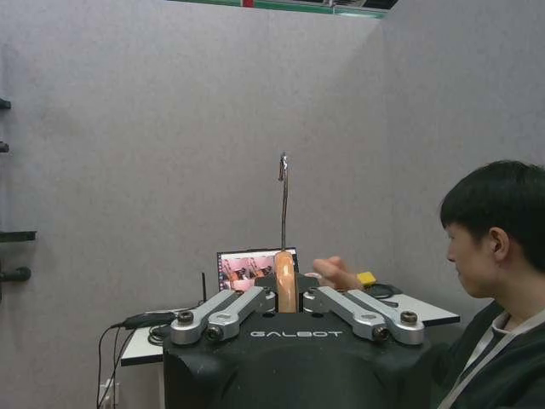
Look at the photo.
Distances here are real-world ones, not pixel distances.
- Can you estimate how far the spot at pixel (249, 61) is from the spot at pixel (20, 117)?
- About 104.5 cm, straight-line.
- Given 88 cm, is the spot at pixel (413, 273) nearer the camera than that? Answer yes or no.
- No.
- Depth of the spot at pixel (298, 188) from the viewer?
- Estimated at 165.3 cm.
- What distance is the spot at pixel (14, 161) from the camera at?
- 140.3 cm, roughly.
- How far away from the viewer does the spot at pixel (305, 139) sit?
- About 167.0 cm.
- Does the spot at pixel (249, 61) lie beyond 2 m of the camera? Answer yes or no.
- No.
